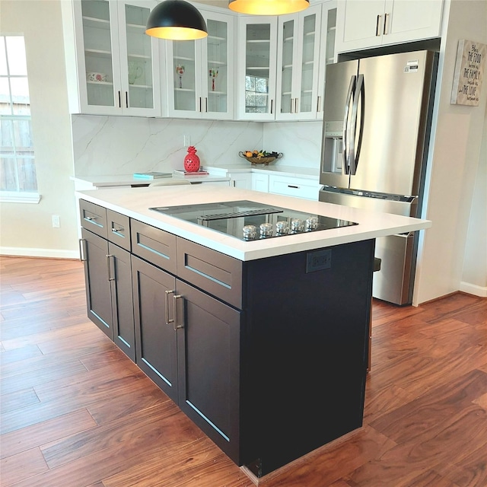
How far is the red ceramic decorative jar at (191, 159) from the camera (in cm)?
464.8
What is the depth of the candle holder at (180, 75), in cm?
437.5
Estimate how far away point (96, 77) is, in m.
3.977
